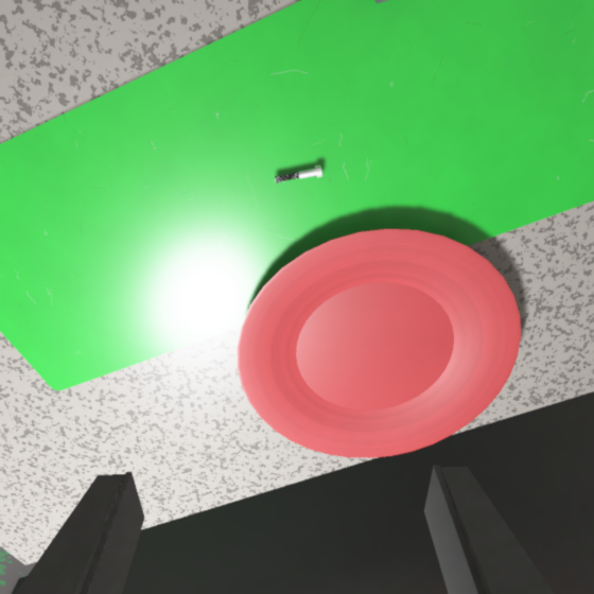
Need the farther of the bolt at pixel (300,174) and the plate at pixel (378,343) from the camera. the plate
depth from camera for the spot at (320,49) 30.7cm
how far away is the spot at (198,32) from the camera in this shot 30.1cm
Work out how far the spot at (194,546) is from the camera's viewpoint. 72.6cm
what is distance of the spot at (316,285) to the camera 38.8cm
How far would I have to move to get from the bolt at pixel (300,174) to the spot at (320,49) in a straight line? 8.6cm
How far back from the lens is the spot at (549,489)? 57.6cm
